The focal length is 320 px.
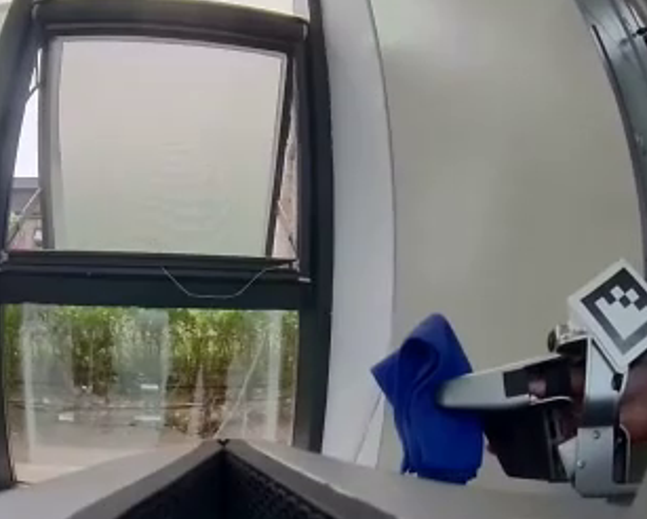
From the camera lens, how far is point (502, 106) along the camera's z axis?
1.446 ft

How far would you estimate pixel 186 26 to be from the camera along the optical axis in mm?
815

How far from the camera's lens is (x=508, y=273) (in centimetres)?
43.1

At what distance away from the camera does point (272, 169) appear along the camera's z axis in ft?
3.54

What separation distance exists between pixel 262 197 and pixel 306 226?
278 mm

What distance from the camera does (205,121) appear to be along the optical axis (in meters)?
0.96

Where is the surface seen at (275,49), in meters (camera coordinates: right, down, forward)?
(-0.126, -0.708, 0.981)

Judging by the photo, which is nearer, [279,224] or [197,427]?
[197,427]

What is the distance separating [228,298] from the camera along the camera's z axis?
2.555 feet

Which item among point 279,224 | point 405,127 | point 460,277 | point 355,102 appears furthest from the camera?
point 279,224

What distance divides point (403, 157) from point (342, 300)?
370mm

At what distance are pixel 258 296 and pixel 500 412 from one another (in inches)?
26.02

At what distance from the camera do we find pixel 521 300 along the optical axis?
41.0cm

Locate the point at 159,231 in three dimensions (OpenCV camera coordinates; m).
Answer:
(-0.511, -0.100, 0.913)

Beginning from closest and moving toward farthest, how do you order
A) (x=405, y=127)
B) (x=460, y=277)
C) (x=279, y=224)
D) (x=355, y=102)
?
(x=460, y=277)
(x=405, y=127)
(x=355, y=102)
(x=279, y=224)

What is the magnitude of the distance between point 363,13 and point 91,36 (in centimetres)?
81.2

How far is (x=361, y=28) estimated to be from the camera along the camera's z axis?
2.511 feet

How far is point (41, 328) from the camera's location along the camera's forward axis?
2.081ft

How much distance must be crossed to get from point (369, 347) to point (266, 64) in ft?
3.18

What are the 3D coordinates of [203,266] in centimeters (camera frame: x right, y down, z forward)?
(-29.3, 1.5, 74.6)

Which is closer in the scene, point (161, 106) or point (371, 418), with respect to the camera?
point (371, 418)

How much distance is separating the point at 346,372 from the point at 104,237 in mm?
828

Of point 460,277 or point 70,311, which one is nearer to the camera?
point 460,277
